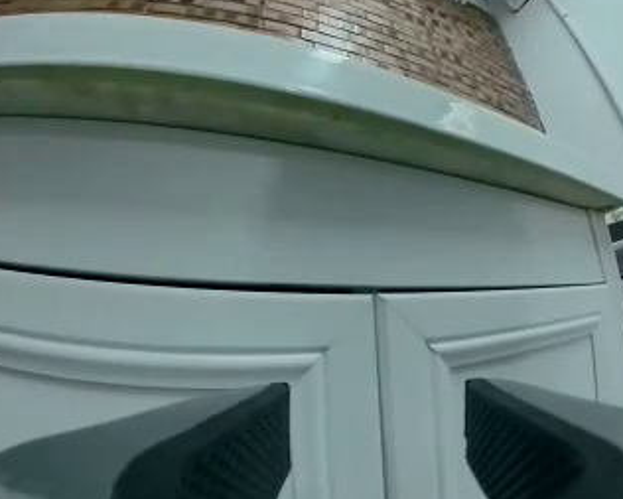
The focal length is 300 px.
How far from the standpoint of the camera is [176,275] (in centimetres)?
15.1

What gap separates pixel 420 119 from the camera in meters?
0.166

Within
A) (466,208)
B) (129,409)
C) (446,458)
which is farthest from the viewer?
(466,208)

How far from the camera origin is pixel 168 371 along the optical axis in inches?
5.44

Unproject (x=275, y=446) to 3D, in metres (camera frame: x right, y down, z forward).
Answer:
(-0.013, 0.062, 0.087)

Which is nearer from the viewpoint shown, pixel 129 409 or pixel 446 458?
pixel 129 409

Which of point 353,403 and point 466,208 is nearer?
point 353,403

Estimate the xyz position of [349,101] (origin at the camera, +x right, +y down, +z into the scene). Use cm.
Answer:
(2.0, -8.3, 15.4)

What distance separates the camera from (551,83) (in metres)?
1.045

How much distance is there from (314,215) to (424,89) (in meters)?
0.118

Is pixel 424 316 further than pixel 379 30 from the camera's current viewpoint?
No

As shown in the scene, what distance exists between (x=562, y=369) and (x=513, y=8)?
217.4cm

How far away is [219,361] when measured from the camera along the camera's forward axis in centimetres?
14.4

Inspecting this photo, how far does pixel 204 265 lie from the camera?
0.155 metres

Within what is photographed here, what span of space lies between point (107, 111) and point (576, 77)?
1690 mm

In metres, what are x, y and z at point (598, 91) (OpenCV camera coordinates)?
(1.214, -0.683, 0.811)

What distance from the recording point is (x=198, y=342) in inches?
5.68

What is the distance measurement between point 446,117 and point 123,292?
8.54 inches

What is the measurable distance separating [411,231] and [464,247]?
0.150 feet

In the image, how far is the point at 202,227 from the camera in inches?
6.28

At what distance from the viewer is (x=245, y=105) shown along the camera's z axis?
156 millimetres

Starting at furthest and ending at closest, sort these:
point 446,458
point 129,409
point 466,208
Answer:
point 466,208 > point 446,458 > point 129,409

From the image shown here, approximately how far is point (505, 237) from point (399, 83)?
0.488ft
